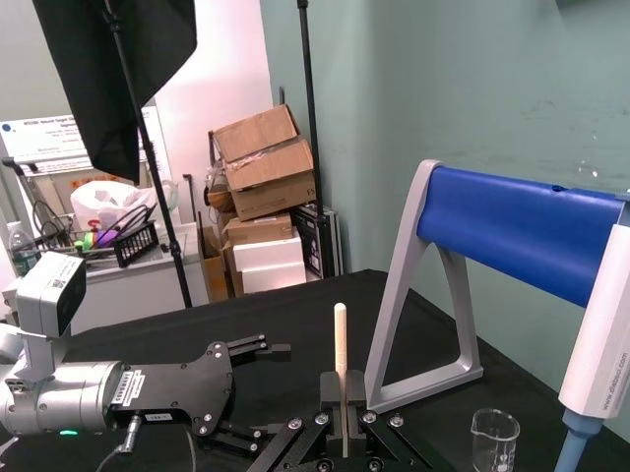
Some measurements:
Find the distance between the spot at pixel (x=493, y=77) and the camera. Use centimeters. That's 78.8cm.
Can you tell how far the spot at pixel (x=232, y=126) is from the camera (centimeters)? I'd estimate 171.2cm.
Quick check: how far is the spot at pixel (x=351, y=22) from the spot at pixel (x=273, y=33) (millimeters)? Somewhere around 1100mm.
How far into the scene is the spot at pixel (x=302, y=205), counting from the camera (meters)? Roughly 1.868m.
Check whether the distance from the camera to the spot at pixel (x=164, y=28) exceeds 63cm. Yep.
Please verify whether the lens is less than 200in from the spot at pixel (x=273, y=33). Yep.
